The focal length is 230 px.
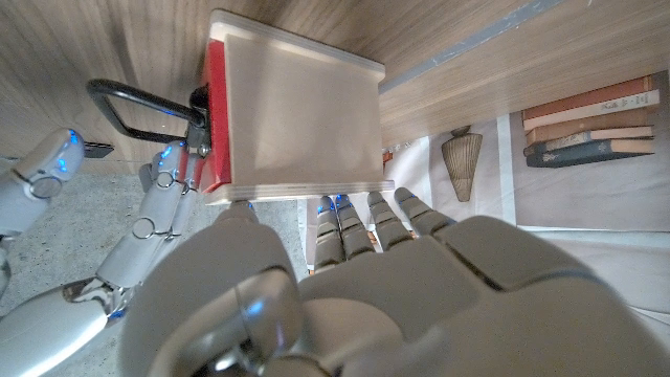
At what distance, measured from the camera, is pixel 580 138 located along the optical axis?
0.337m

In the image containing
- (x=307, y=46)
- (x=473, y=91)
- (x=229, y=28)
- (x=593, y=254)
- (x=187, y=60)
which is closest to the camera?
(x=229, y=28)

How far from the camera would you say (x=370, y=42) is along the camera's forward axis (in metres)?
0.157

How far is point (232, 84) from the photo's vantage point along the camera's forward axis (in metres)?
0.121

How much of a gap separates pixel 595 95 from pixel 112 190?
1014 mm

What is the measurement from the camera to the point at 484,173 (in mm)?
440

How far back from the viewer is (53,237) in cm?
61.8

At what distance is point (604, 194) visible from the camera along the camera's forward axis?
0.320 m

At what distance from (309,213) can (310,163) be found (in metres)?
0.785

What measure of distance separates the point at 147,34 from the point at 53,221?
31.37 inches

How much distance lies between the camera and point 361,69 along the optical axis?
6.55 inches

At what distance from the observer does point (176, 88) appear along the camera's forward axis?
0.197 m

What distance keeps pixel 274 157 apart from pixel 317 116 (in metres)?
0.037

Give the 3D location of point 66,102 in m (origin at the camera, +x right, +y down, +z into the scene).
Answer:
(-0.237, -0.076, 0.210)

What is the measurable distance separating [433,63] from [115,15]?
0.207 m

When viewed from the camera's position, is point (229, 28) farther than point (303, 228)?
No

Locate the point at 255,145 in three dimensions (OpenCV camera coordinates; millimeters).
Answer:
(-37, -23, 118)

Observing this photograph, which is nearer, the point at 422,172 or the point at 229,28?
the point at 229,28

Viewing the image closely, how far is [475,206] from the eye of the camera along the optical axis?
0.452m

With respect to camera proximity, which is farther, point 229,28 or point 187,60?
point 187,60

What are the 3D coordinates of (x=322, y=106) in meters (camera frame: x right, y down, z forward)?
(-0.004, -0.050, 0.144)

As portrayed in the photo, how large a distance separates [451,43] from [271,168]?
0.491ft

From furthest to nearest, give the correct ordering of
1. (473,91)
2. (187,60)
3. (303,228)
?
(303,228), (473,91), (187,60)
